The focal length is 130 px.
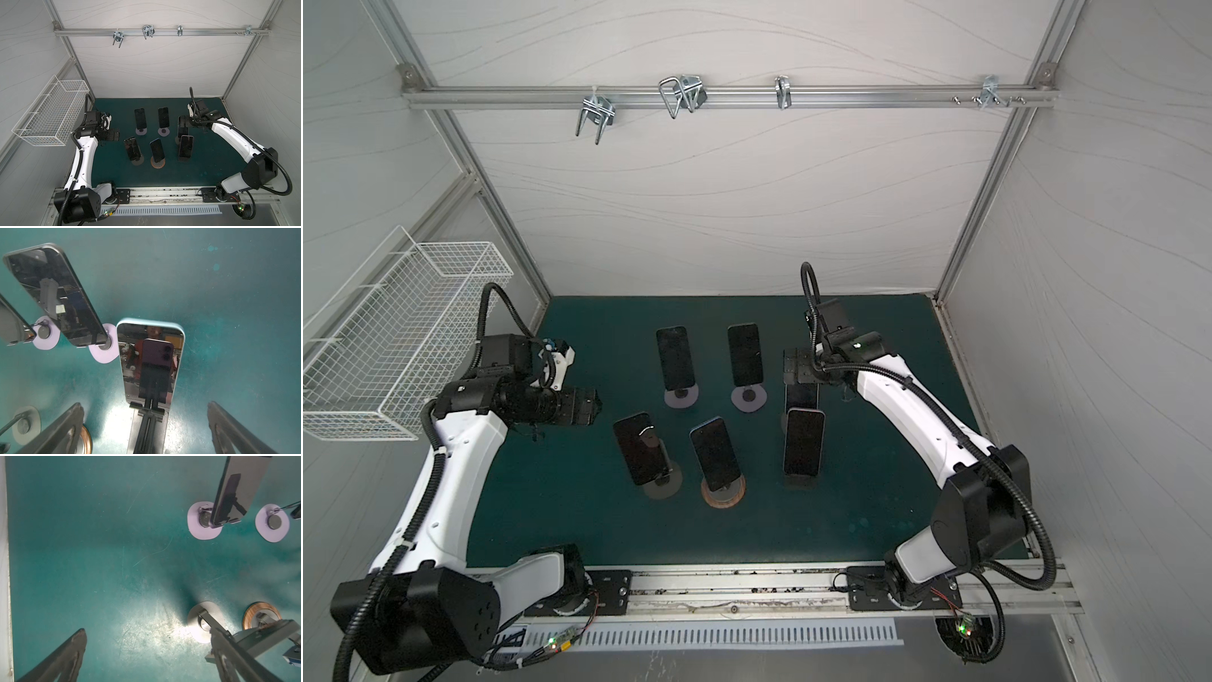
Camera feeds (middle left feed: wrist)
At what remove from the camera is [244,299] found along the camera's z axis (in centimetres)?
27.8

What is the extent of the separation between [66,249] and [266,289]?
0.490 metres

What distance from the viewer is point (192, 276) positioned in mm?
292

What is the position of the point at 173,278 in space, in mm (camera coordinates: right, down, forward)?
(51, -134, 295)

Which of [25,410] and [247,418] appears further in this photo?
[25,410]

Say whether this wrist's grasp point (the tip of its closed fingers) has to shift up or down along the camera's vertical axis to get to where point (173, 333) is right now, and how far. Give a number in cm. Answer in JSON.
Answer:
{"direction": "up", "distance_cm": 5.8}

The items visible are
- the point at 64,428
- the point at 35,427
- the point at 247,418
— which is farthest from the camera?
the point at 35,427

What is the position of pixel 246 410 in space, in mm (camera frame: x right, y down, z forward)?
(179, 122, 256)

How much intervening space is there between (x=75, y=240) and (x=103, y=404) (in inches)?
15.99

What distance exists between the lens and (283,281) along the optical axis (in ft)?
0.905

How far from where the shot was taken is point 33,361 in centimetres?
30.2

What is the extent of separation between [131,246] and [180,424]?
39.5 cm

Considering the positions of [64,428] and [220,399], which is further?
[220,399]

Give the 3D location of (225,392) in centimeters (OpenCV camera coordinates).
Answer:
(14.5, 9.3, 26.2)

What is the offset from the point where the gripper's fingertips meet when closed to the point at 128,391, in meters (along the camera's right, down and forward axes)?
(-0.028, 0.025, 0.105)

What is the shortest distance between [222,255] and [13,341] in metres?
0.478

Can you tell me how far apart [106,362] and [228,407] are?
0.861 feet

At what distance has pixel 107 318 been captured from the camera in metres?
0.298

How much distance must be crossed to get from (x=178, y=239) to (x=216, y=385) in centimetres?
31.4

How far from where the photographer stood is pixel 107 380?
11.12 inches

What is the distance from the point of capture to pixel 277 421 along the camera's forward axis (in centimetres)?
25.2

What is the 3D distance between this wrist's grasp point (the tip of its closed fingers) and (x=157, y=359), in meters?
0.067

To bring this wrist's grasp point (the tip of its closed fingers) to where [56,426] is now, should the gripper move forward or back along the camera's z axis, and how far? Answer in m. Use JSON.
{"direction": "back", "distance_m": 0.026}

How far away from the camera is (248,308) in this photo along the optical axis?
27.6 cm

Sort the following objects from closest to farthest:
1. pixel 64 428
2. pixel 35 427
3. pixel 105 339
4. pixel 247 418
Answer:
pixel 64 428, pixel 105 339, pixel 247 418, pixel 35 427

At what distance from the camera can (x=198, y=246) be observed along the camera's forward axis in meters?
0.298

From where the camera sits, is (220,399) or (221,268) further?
(221,268)
